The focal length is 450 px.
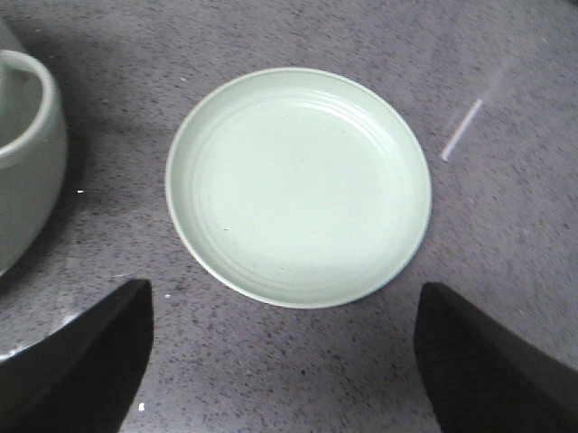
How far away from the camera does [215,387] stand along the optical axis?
30.3 centimetres

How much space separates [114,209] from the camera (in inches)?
13.63

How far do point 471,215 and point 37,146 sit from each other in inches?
12.20

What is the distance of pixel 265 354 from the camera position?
313 mm

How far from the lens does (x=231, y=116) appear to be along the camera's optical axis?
0.37 metres

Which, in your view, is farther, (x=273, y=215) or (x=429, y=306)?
(x=273, y=215)

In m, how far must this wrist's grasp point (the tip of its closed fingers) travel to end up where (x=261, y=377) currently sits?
0.21

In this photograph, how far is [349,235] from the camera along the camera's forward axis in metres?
0.34

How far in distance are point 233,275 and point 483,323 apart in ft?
0.76

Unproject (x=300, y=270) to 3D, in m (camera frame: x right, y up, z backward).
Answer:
(0.008, -0.049, -0.327)

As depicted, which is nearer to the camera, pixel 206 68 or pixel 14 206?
pixel 14 206

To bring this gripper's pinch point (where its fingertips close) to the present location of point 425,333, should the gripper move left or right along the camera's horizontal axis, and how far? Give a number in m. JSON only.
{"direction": "right", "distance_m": 0.033}

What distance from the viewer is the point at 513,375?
0.250ft

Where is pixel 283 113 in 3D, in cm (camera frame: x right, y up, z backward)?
(-0.5, 7.6, -37.6)

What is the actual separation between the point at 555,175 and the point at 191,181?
304mm

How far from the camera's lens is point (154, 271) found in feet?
1.08

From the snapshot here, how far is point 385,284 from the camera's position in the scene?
0.34 m

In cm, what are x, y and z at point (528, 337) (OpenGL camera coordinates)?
(17.4, -9.8, -33.1)

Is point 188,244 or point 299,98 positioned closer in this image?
point 188,244

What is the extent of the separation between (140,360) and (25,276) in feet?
0.88

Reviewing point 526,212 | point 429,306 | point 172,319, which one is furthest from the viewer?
point 526,212

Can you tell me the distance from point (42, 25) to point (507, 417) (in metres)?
0.47

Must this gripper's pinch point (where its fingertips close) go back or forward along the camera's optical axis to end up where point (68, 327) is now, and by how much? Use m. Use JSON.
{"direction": "back", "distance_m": 0.032}

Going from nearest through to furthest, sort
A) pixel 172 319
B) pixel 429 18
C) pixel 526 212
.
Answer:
pixel 172 319
pixel 526 212
pixel 429 18

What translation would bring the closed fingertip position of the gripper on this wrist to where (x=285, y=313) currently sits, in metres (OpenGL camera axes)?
(-0.003, -0.050, -0.203)

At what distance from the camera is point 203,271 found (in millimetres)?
331
